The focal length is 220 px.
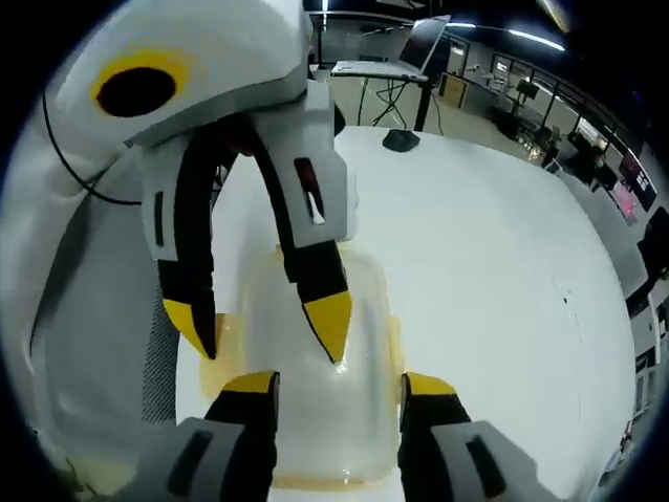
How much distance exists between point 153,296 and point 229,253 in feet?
0.412

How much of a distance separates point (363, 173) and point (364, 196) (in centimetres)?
6.4

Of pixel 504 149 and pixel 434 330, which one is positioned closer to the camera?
pixel 434 330

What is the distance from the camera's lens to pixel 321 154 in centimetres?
7.7

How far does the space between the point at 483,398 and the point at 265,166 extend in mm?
281

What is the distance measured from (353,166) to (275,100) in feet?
1.103

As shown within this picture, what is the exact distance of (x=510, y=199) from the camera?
36.1 cm

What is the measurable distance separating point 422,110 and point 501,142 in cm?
315.9

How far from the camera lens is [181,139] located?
0.071m

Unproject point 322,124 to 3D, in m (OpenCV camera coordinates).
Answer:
(-0.005, -0.048, 0.074)

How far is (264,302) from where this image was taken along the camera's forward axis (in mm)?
226

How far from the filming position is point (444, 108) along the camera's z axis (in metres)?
2.951

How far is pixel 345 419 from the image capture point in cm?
15.8

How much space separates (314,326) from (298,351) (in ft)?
0.386

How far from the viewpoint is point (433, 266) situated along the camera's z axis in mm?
256

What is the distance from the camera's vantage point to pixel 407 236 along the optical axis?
283mm

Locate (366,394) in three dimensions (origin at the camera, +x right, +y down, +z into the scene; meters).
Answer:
(0.030, 0.133, 0.172)

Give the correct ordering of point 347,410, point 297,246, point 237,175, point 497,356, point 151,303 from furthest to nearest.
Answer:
1. point 237,175
2. point 151,303
3. point 497,356
4. point 347,410
5. point 297,246

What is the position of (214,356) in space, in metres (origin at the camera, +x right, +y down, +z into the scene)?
(-0.077, 0.066, 0.114)

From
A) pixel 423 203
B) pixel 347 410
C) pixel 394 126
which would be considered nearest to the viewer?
pixel 347 410

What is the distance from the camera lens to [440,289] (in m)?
0.237

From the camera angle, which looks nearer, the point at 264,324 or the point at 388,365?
the point at 388,365
